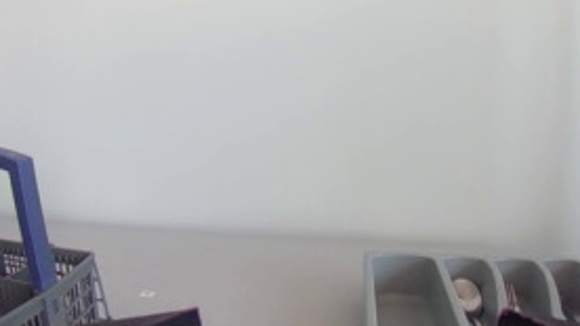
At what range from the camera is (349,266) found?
0.669 meters

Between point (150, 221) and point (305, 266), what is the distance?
33.6 centimetres

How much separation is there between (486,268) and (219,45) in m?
0.545

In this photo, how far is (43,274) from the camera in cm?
28.8

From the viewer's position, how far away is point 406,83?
2.494 feet

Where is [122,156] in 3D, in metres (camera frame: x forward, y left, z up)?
(0.837, 0.305, 0.015)

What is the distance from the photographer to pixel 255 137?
0.804 metres

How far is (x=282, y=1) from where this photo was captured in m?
0.762

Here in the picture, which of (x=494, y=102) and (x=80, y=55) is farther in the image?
(x=80, y=55)

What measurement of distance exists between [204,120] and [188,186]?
11.8 cm

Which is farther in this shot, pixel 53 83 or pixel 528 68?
pixel 53 83

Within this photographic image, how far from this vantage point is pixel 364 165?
79.1 cm

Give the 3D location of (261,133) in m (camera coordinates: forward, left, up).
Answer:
(0.802, 0.048, 0.049)

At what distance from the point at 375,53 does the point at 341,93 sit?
0.282 ft

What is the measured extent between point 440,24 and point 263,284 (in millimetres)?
496

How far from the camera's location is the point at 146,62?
80.4cm

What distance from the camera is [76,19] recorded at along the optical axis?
31.75 inches

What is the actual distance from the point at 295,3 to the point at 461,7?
0.274m

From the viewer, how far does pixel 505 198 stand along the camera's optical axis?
771 mm

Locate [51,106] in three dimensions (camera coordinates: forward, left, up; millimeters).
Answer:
(839, 462, 114)
